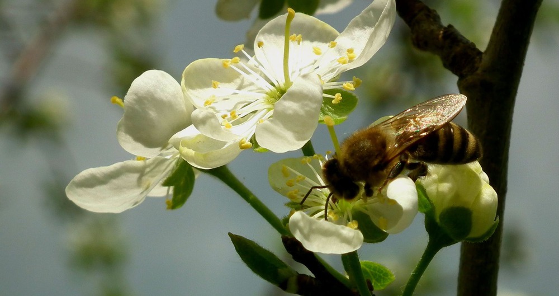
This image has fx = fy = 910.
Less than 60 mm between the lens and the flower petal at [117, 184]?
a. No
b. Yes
a.
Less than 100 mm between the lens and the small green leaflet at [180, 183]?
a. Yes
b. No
a.
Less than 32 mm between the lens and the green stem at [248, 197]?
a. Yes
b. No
b.
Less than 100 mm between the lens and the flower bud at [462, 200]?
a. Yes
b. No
a.
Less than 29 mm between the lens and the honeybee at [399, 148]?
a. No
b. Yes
a.
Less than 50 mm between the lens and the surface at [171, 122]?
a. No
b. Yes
a.
